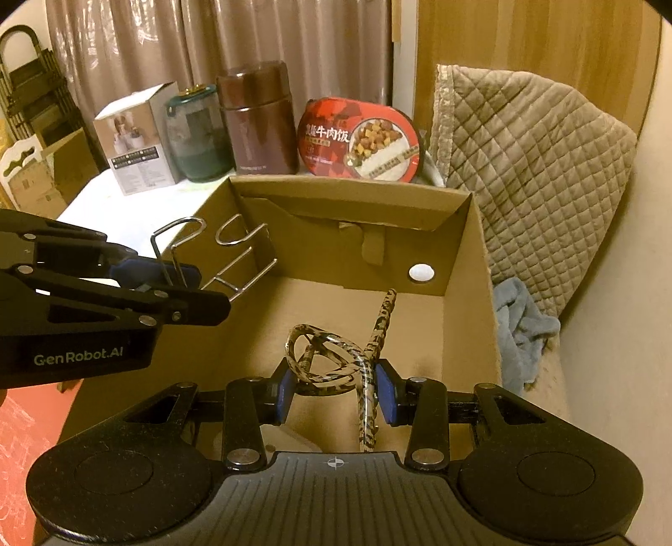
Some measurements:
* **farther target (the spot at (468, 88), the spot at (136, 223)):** spot at (136, 223)
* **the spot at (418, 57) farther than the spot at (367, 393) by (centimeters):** 26.0
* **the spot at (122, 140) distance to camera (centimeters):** 42.3
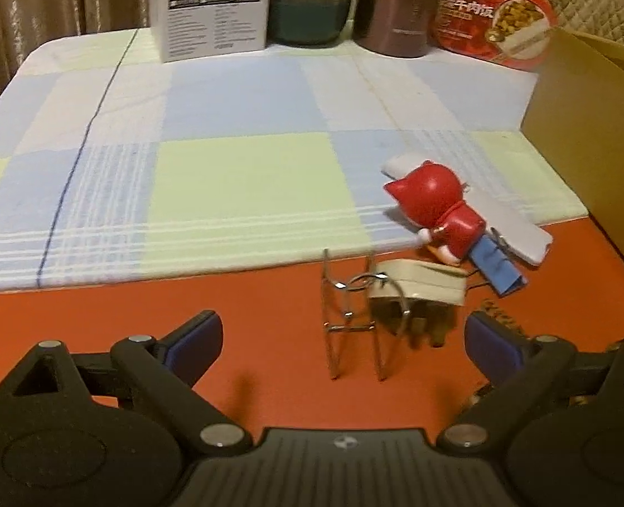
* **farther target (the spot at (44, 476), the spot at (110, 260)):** spot at (110, 260)
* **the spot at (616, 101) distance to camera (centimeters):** 26.0
